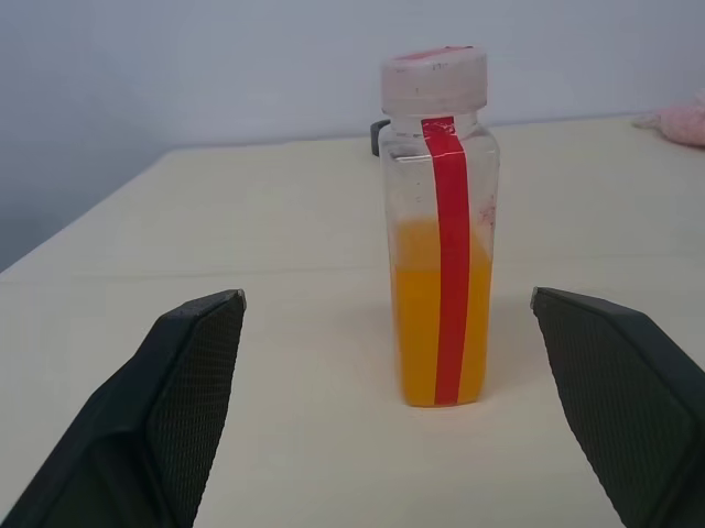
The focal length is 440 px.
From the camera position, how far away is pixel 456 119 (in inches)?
5.99

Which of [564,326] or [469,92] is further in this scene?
[469,92]

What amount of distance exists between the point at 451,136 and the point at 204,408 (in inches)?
4.79

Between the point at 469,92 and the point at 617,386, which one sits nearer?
the point at 617,386

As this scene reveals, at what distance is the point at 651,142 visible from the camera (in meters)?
0.51

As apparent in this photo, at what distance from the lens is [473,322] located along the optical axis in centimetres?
18.6

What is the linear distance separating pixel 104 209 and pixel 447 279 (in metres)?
0.48

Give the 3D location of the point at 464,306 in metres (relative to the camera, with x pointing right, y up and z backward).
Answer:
(0.046, -0.016, -0.181)

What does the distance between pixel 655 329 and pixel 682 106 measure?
22.78 inches

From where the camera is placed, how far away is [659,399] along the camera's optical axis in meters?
0.06

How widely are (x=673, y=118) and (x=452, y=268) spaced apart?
0.49 metres

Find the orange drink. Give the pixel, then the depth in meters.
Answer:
(419,320), 0.184 meters

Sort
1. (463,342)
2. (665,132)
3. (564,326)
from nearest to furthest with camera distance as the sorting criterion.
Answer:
(564,326), (463,342), (665,132)

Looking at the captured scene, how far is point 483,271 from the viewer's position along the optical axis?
175mm

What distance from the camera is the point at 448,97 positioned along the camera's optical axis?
5.79 inches

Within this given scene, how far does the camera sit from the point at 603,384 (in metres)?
0.08

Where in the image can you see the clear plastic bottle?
(437, 231)

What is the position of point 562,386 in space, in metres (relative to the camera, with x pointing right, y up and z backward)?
(0.043, -0.025, -0.090)

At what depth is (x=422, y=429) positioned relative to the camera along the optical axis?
0.21m
